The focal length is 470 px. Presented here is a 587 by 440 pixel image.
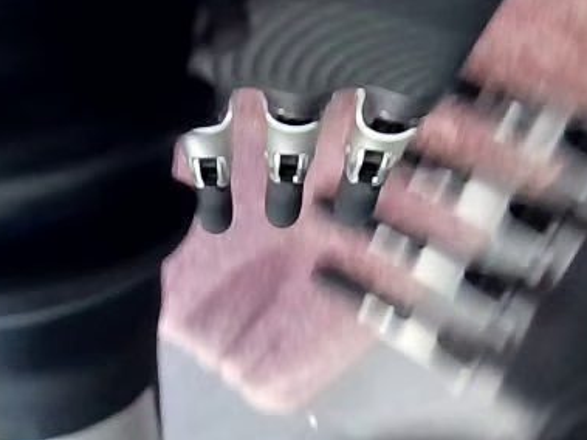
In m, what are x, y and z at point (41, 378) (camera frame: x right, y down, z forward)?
(-0.034, 0.021, 0.058)

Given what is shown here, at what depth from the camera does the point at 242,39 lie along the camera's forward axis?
0.252 ft

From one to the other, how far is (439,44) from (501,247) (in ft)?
0.28

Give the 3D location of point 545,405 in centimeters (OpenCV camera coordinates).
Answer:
(7.6, 5.6, 13.9)

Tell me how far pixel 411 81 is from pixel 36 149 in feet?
0.23

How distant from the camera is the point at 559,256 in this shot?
0.15 metres

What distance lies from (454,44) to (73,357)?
0.262 feet

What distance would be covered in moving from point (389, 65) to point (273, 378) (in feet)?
0.91

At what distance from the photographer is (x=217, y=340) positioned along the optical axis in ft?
1.02

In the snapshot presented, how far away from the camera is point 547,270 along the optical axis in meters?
0.15

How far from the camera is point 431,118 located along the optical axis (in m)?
0.23

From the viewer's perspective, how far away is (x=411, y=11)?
0.256 feet

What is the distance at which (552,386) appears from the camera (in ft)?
0.45

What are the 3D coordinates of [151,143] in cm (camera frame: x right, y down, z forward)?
(-1.8, -0.9, 5.9)

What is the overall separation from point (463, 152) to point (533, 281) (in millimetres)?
76

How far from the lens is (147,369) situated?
0.07 m

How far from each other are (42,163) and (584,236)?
5.85 inches

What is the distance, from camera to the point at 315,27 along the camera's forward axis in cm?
7.8
